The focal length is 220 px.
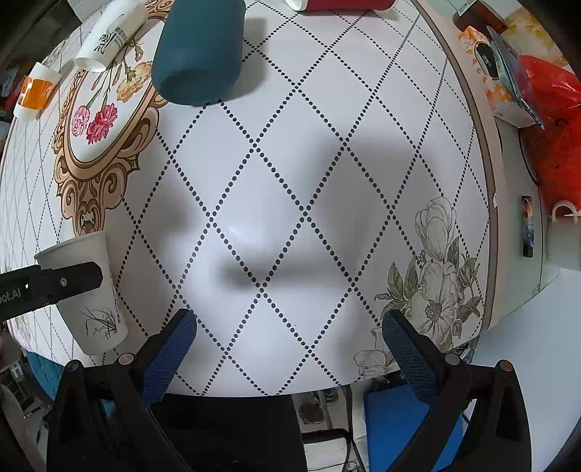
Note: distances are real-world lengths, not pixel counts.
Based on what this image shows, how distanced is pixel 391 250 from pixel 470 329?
10.05 inches

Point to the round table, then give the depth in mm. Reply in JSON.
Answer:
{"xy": [290, 181], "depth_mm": 246}

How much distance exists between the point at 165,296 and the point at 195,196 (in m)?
0.131

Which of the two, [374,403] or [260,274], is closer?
[260,274]

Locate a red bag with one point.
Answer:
[552,120]

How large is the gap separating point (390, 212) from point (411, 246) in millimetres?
55

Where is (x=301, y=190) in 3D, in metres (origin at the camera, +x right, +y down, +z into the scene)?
(0.016, -0.063, 0.247)

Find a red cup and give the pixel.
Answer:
(345, 3)

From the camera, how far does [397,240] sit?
260 millimetres

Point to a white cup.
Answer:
(108, 35)

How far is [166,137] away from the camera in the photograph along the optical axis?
0.230 meters

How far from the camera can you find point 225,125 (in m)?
0.234

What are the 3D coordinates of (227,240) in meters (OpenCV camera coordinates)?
(-0.069, -0.006, 0.247)

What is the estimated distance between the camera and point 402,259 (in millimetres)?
263

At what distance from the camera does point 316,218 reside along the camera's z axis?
251 mm

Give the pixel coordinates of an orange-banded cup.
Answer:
[36, 89]

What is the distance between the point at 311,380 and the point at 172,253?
9.75 inches

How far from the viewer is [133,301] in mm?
245

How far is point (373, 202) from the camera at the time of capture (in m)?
0.254

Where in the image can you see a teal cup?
[198,50]

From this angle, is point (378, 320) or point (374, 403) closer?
point (378, 320)

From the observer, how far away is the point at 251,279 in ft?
0.829
